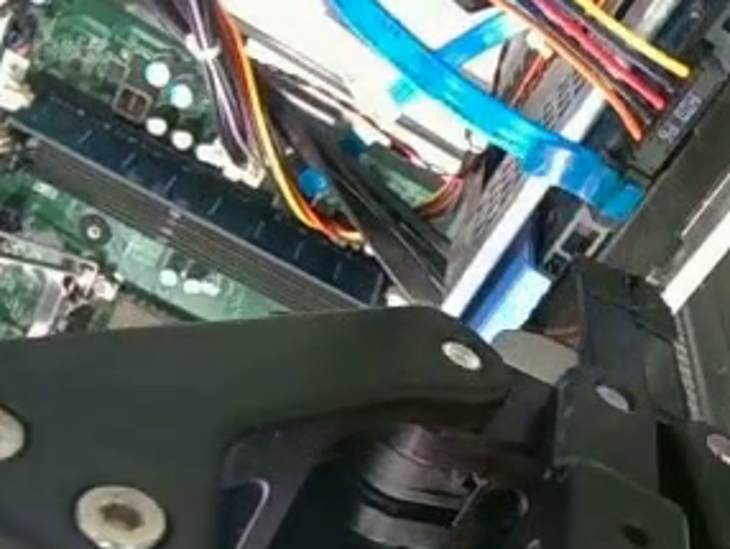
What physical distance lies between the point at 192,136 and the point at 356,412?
278mm

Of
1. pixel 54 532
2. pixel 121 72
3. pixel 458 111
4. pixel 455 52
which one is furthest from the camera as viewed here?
pixel 121 72

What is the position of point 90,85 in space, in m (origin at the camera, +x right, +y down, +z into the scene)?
(-0.090, -0.063, 0.370)

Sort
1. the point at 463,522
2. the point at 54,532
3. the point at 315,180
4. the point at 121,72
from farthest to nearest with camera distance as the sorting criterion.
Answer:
1. the point at 121,72
2. the point at 315,180
3. the point at 463,522
4. the point at 54,532

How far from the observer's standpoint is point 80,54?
36.6cm

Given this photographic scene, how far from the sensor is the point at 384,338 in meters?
0.11

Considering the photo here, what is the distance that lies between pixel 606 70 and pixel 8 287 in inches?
11.29

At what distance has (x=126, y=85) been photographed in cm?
36.5

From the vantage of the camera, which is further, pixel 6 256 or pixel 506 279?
pixel 6 256

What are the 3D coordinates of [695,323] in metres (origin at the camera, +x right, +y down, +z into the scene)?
(0.115, 0.016, 0.341)

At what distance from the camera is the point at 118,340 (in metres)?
0.09

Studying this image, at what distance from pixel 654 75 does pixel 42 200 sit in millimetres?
264

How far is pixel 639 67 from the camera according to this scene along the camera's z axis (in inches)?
7.67

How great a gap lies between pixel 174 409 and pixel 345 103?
0.762 ft

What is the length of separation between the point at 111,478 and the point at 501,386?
52 millimetres

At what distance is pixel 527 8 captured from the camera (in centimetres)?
20.0

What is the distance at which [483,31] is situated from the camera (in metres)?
0.28

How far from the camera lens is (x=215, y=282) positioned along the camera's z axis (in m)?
0.40

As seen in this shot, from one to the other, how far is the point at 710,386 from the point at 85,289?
0.24 m

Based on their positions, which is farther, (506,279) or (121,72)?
(121,72)

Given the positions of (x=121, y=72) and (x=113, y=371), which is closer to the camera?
(x=113, y=371)

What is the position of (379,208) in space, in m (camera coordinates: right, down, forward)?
(0.005, -0.019, 0.310)

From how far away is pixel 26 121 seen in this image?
34.8 cm
